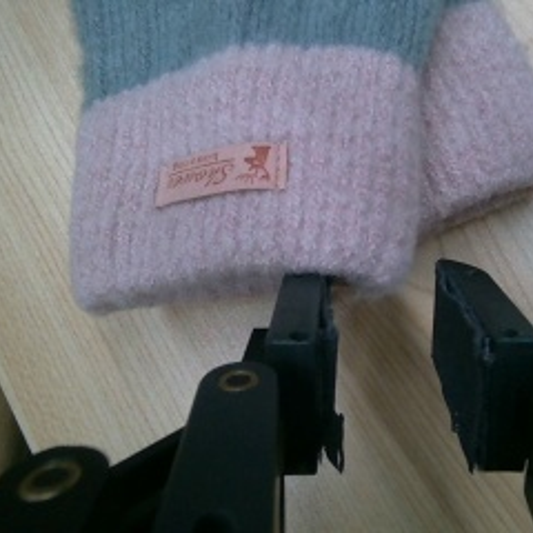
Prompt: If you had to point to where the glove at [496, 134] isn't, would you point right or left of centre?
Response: left

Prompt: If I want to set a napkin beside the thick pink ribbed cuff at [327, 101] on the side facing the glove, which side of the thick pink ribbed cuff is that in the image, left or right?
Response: right

